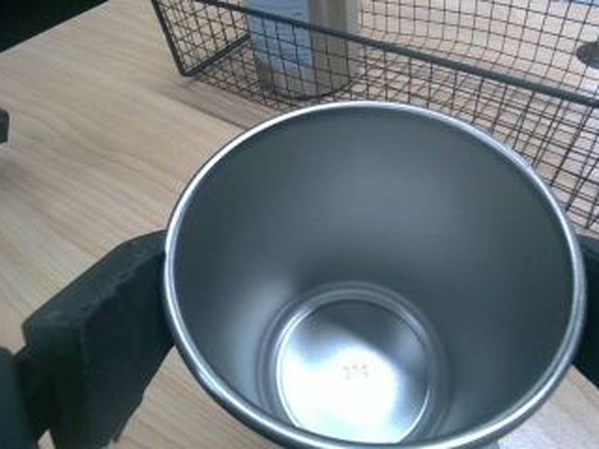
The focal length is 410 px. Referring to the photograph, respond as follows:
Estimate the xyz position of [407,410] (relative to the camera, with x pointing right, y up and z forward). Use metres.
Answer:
(0.029, -0.050, 0.106)

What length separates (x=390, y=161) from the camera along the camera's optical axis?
0.107 m

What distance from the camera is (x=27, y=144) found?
1.138ft

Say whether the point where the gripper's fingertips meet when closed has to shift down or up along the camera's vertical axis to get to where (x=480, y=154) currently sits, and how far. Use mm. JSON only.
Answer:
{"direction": "up", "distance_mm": 23}

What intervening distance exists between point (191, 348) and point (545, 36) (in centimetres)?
41.1

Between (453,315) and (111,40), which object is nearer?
(453,315)

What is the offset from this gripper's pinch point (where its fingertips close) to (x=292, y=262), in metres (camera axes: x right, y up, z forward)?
(-0.018, -0.005, 0.010)

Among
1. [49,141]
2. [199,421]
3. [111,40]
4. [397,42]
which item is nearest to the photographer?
[199,421]

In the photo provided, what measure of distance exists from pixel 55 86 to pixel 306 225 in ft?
1.295

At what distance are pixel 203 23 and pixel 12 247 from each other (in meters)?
0.309

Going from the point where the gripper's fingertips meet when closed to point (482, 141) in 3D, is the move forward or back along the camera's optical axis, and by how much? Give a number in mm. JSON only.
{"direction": "back", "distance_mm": 19}

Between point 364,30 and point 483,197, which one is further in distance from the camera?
point 364,30

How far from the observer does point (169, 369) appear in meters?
0.204

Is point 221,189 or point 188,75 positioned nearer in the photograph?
point 221,189

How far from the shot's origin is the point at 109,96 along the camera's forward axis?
0.379 m

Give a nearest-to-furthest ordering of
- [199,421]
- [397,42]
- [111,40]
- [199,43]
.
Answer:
[199,421], [397,42], [199,43], [111,40]

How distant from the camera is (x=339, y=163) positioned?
0.358 feet

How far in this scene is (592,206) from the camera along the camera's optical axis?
226 mm

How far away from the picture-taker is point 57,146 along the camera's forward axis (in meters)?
0.339

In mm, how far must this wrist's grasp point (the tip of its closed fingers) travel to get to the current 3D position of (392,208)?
15

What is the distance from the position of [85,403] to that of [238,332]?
4.4 centimetres

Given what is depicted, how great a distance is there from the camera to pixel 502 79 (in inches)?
7.29

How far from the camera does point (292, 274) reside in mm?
123

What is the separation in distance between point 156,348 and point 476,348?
0.073 m

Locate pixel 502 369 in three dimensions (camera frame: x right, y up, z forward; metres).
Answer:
(0.044, -0.032, 0.085)

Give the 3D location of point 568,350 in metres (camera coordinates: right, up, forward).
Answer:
(0.047, -0.022, 0.068)

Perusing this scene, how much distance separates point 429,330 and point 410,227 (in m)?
0.031
